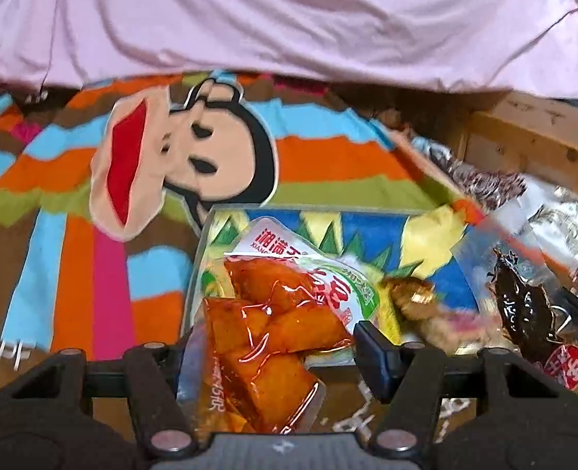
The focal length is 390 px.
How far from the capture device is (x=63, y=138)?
0.533m

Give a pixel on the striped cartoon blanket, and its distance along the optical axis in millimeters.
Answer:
(74,198), 423 millimeters

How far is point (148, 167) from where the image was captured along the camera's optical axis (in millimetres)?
508

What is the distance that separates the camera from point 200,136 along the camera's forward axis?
0.582 m

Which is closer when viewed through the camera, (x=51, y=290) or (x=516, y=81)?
(x=51, y=290)

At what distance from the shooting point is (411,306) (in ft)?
1.216

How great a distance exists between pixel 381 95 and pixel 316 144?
276mm

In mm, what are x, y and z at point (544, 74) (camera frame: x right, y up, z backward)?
(567, 354, -657)

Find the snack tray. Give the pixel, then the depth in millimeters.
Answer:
(199, 260), 421 millimeters

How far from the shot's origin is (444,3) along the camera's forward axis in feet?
2.085

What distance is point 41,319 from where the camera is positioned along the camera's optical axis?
290mm

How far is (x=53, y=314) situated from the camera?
1.014 feet

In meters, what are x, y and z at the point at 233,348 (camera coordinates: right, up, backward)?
(-0.019, -0.039, -0.126)

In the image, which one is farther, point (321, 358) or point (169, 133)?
point (169, 133)

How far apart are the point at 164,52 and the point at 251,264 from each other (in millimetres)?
665

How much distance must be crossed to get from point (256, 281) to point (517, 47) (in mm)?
829

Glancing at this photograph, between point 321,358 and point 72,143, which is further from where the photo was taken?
point 72,143

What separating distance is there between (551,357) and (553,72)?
0.802 meters

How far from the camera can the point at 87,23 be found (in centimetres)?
66.7
